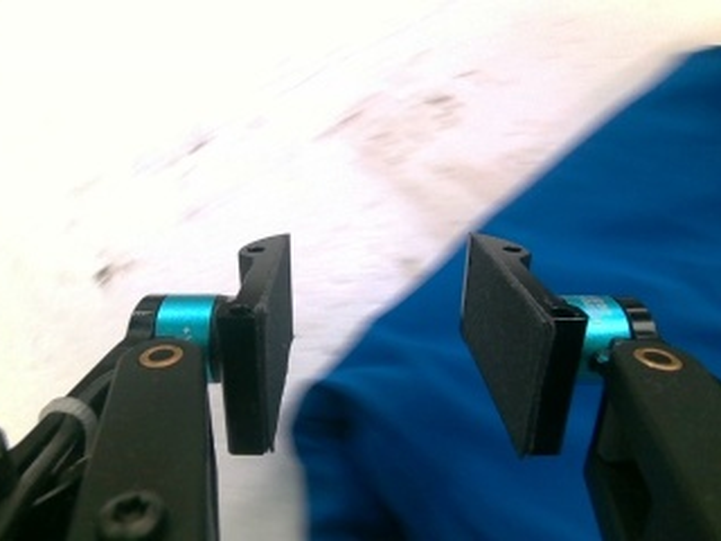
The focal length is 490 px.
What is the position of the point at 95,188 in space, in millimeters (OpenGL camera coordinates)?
(-106, 33, -190)

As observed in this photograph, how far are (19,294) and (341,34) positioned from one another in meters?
0.209

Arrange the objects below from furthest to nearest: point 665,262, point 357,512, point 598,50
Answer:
1. point 598,50
2. point 665,262
3. point 357,512

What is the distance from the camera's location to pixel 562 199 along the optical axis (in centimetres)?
20.8

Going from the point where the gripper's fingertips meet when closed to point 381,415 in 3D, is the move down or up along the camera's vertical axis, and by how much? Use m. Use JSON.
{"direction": "down", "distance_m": 0.038}

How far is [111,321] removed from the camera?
15.7cm

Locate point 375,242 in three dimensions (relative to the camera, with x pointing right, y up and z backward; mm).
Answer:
(5, 11, -187)

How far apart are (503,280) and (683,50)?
0.958 ft

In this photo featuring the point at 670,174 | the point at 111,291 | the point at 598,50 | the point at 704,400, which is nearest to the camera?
the point at 704,400

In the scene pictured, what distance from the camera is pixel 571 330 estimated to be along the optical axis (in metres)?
0.077

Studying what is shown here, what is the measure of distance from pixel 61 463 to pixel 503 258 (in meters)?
0.081

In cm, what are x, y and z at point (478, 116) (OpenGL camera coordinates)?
(5.7, 7.5, -24.1)

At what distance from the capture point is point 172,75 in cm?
23.9

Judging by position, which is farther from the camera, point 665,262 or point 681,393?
point 665,262

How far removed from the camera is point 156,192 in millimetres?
192

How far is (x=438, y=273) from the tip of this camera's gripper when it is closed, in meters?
0.071

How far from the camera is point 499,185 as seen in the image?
0.212 m

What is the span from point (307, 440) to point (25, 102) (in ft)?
0.671

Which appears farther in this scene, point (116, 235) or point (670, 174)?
point (670, 174)

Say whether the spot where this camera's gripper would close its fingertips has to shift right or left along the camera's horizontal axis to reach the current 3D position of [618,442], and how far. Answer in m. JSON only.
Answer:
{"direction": "right", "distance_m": 0.034}

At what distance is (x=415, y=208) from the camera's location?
20.0 centimetres

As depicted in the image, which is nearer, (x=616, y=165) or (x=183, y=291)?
(x=183, y=291)

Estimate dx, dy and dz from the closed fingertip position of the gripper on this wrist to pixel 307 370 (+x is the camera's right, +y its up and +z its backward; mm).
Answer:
(-21, -30, -42)

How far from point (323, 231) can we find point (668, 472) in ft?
0.481

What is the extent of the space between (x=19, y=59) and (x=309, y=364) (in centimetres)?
22.2

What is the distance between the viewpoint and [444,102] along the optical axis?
24.5 centimetres

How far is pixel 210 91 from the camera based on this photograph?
0.233 metres
